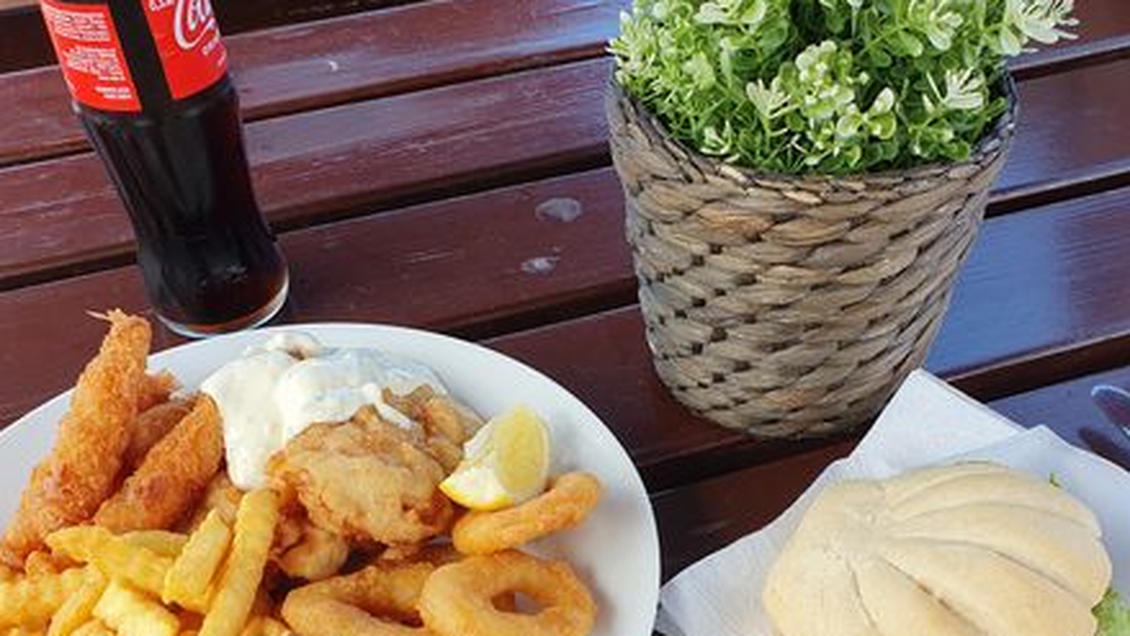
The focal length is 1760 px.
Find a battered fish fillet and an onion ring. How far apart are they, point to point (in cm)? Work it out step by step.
Battered fish fillet: pixel (86, 441), depth: about 58.4 cm
Onion ring: pixel (374, 624), depth: about 53.8 cm
Offset in the image plane: about 11.9 cm
Depth offset = 58.4 - 53.8 = 4.6 cm
Straight-line distance = sqrt(offset in the image plane^2 + depth offset^2) = sqrt(11.9^2 + 4.6^2) = 12.8 cm
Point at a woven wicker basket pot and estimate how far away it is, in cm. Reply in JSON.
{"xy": [791, 274], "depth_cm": 58.0}
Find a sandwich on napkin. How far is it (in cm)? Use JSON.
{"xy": [951, 608], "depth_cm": 52.2}
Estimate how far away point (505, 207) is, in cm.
79.2
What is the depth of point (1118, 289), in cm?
73.0
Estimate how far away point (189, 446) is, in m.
0.592
